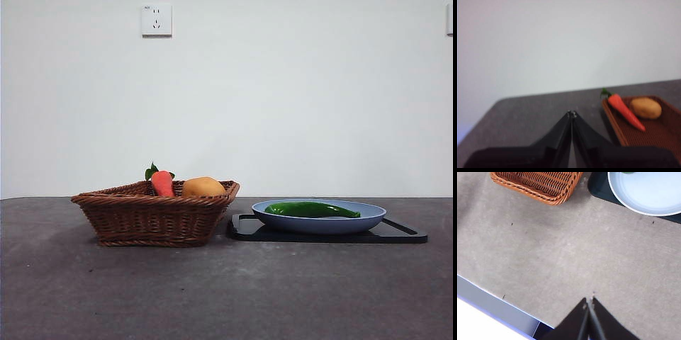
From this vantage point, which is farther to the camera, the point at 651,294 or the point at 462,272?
the point at 462,272

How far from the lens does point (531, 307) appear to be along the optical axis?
1.494 feet

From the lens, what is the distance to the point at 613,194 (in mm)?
450

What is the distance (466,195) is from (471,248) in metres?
0.141

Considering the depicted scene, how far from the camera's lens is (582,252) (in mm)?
447

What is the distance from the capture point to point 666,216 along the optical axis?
402 mm

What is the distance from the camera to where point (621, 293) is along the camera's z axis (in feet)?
1.317

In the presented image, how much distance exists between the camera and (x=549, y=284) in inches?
17.86

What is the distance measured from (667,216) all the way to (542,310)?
11.41 inches

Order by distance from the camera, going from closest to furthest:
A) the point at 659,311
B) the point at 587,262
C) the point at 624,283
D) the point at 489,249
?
the point at 659,311 → the point at 624,283 → the point at 587,262 → the point at 489,249

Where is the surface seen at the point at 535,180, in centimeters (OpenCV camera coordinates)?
(-7.1, -16.4, 51.2)

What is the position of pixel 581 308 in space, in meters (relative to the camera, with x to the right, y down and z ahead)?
(0.006, 0.026, 0.111)

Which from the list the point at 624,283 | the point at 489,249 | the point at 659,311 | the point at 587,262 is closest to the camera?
the point at 659,311

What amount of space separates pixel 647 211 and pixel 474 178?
0.432 m

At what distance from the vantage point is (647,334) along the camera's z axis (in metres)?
0.371

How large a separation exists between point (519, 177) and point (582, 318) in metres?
0.488

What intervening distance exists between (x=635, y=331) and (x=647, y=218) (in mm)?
205

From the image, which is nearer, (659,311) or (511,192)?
(659,311)

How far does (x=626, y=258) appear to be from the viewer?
1.357 ft

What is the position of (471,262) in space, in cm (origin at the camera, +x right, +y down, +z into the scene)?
(-21.3, 1.4, 53.2)

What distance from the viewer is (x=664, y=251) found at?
0.393 m

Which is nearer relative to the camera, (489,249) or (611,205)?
(611,205)

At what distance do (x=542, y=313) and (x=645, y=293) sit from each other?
19.6cm
